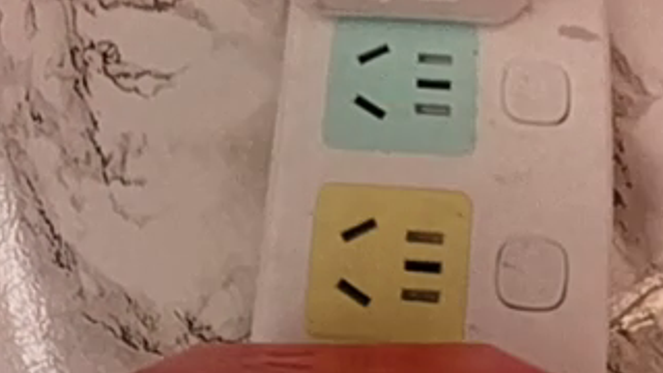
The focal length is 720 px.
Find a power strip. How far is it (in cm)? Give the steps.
Location: (442, 173)
Endpoints: (286, 47), (608, 81)
Size in the image = √((608 − 286)² + (81 − 47)²) = 324 px
Actual size ≈ 7.6 cm
Distance from the camera = focal length × actual size ÷ size in the image = 720 × 7.6 ÷ 324 = 16.9 cm
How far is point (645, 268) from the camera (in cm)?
17.4
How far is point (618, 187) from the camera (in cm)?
17.8
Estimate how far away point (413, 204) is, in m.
0.15
